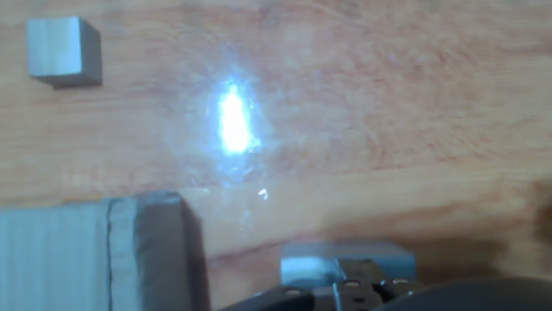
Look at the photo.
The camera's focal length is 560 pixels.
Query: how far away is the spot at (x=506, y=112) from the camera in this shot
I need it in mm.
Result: about 316 millimeters
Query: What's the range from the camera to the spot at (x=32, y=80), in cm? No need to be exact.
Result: about 32 centimeters
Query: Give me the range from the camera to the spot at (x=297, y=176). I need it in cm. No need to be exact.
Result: about 32 centimeters
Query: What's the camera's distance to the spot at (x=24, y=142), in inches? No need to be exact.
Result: about 13 inches
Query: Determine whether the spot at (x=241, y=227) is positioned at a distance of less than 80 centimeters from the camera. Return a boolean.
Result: true
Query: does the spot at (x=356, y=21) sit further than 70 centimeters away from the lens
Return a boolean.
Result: false
